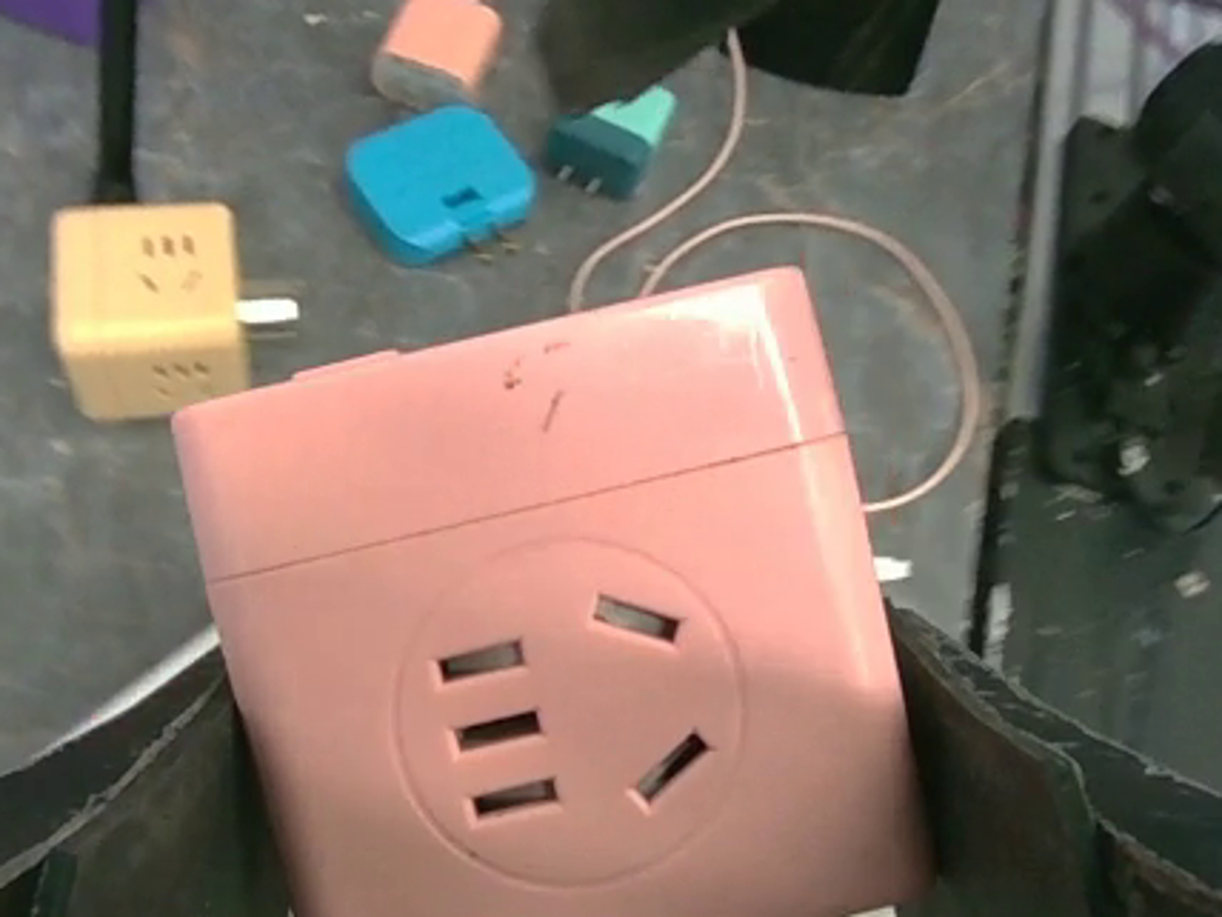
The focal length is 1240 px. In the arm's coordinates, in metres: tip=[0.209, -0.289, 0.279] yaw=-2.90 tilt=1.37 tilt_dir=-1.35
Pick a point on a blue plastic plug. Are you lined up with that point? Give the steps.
Blue plastic plug: at (438, 172)
Where the gripper would land if lowered straight down: (597, 637)
Error right in the picture: about -0.039 m
Error up in the picture: about 0.286 m
Picture right, in the arm's axes = (cos(yaw), sin(yaw)) = (cos(-2.90), sin(-2.90)) = (-0.971, -0.239)
Picture up, in the arm's axes = (-sin(yaw), cos(yaw)) = (0.239, -0.971)
Move = error right * picture right + error up * picture up = -0.039 * (-0.971, -0.239) + 0.286 * (0.239, -0.971) = (0.106, -0.268) m
Target = tip + move = (0.209, -0.289) + (0.106, -0.268) = (0.315, -0.557) m
Distance to move = sqrt(0.106^2 + (-0.268)^2) = 0.288 m
Lined up (within 0.02 m)? 0.288 >= 0.02, so no
